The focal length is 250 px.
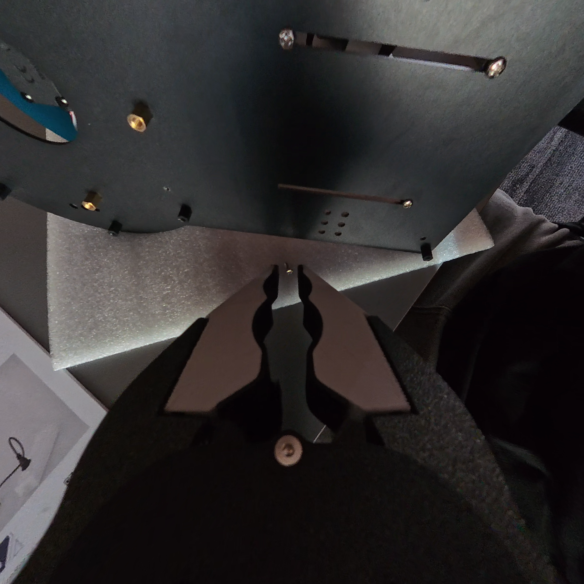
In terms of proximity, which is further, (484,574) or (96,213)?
(96,213)

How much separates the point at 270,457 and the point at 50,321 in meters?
0.175

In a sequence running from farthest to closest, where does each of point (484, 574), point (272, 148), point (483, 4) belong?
point (272, 148) > point (483, 4) > point (484, 574)

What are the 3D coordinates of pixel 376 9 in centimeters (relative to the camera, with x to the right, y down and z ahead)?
(2.3, -7.8, 6.8)

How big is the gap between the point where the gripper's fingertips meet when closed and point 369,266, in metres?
0.050

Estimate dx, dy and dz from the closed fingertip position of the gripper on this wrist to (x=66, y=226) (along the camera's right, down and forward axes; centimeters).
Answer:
(-15.3, -3.0, 1.3)

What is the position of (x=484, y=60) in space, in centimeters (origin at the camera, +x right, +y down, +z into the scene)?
(6.0, -7.2, 7.7)

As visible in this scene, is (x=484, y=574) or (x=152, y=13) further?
(x=152, y=13)

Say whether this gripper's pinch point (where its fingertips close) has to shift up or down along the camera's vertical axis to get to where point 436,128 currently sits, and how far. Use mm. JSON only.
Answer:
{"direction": "up", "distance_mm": 48}

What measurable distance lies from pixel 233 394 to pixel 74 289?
15.3 centimetres

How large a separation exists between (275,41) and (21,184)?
0.159 m

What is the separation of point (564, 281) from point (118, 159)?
341 millimetres

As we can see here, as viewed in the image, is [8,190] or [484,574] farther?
[8,190]

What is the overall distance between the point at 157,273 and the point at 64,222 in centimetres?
7.8

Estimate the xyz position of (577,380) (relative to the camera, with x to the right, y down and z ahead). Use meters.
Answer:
(0.207, 0.064, 0.177)

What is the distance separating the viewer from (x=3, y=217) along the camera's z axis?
173 millimetres

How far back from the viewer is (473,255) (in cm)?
27.3

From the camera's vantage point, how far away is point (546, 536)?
188 millimetres

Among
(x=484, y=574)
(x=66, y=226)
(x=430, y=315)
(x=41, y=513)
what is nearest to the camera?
(x=484, y=574)

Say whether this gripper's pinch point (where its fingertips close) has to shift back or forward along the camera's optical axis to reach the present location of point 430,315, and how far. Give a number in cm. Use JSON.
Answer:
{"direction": "forward", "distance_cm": 10.6}

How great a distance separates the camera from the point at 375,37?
73 millimetres

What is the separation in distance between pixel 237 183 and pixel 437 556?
138mm

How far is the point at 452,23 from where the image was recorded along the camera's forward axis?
0.069m

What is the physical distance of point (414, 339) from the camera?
0.254 m

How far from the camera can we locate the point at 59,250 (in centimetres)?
16.1

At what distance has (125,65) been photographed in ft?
0.277

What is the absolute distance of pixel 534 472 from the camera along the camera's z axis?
0.628 ft
